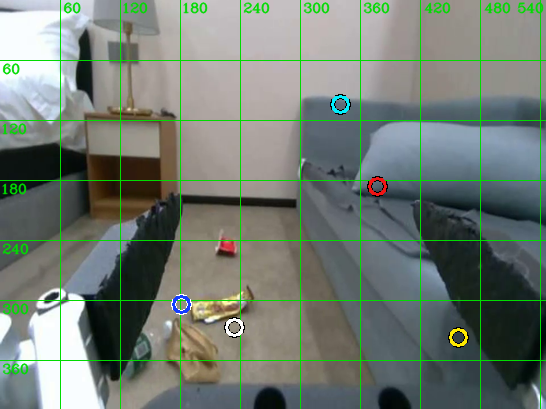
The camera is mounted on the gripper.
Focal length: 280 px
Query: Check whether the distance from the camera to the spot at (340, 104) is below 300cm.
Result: Yep.
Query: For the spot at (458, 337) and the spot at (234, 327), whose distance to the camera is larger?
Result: The spot at (234, 327).
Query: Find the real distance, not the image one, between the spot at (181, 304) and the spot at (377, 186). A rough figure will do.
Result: Approximately 70cm.
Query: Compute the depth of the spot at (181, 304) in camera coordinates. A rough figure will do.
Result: Approximately 92cm.
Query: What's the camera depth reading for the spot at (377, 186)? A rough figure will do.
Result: Approximately 86cm.
